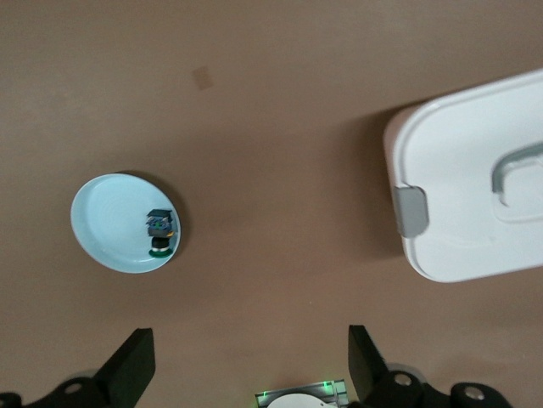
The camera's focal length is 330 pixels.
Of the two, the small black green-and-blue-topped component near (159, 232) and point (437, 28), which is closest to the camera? point (437, 28)
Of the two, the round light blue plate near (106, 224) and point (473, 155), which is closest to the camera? point (473, 155)
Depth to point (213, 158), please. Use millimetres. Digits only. 531
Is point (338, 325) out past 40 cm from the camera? yes
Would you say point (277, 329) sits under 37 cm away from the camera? no
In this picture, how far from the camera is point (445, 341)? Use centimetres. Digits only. 65
